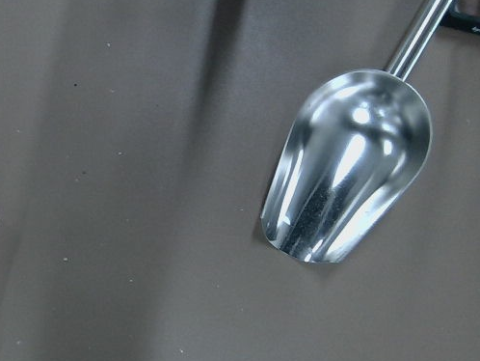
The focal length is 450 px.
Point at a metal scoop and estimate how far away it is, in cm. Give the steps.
Pixel: (347, 164)
Edges: (317, 88), (430, 144)
Apparent size = sqrt((430 - 317)^2 + (144 - 88)^2) = 126 px
Actual size: about 9.0 cm
Distance = focal length * actual size / apparent size = 450 * 9.0 / 126 = 32.1 cm
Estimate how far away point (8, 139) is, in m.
0.368
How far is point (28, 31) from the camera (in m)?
0.374
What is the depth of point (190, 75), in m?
0.370
